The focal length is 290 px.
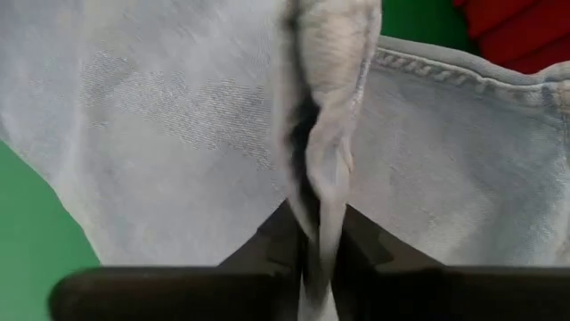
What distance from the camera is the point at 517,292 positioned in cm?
3.5

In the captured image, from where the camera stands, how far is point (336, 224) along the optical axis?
7.9cm

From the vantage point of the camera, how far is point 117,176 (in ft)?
0.677

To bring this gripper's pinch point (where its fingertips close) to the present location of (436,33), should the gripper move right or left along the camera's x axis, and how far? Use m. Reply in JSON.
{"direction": "right", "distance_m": 0.124}

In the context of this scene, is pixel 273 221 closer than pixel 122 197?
Yes

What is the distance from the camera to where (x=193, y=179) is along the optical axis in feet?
0.671

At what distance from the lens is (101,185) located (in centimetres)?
20.6

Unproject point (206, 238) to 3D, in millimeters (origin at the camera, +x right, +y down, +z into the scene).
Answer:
(-57, 54, 205)

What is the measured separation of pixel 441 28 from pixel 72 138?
0.312 m

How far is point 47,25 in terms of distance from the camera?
0.209 m

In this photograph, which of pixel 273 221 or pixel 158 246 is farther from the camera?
pixel 158 246

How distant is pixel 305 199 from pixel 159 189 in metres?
0.160

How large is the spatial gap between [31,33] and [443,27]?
332mm

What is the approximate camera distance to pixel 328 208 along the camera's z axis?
78 millimetres

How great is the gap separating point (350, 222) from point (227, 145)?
0.442 feet

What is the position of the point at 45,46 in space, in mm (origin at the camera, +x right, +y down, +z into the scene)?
(-174, -83, 208)

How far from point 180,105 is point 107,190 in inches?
3.23

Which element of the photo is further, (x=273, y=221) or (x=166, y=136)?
(x=166, y=136)

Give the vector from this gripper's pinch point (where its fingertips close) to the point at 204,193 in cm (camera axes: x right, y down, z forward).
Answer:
(-6.8, 0.4, 9.5)

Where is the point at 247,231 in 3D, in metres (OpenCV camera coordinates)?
(-0.028, 0.050, 0.206)

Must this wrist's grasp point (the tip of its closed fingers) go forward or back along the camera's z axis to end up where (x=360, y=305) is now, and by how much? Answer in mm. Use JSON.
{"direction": "back", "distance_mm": 39}

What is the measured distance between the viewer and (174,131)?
0.649 ft

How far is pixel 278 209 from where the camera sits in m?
0.088

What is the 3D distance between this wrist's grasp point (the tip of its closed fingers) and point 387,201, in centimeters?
11.7
